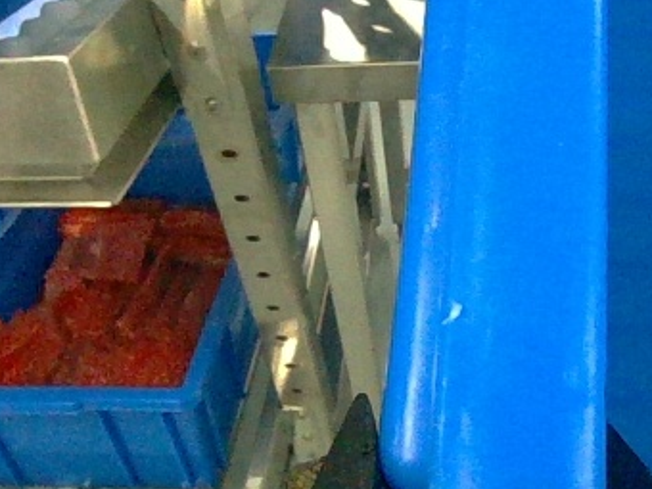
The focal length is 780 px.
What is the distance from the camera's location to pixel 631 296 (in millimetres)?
229

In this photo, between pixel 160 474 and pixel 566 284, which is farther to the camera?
pixel 160 474

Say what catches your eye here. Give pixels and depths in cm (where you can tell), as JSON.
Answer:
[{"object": "metal rack", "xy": [219, 131], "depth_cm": 63.9}, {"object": "smaller blue bin", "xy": [85, 378]}]

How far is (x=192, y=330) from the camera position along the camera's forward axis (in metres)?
0.953

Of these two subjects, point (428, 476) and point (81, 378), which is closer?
point (428, 476)

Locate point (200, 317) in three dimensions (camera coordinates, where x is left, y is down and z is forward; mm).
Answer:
(151, 89, 966)

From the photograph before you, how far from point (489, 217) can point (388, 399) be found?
0.070 feet

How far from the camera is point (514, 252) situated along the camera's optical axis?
0.071 meters

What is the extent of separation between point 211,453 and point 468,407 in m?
0.810

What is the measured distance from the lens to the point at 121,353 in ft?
3.081

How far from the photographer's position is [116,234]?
41.25 inches

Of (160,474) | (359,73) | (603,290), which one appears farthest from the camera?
(160,474)

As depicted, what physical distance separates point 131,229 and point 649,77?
0.873 m

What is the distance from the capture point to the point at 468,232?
7.3 cm

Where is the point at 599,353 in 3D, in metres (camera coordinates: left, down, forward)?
(-0.024, 0.010, 0.067)

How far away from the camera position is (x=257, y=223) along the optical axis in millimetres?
717

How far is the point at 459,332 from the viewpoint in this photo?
70 millimetres

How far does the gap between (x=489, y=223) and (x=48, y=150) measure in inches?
18.32
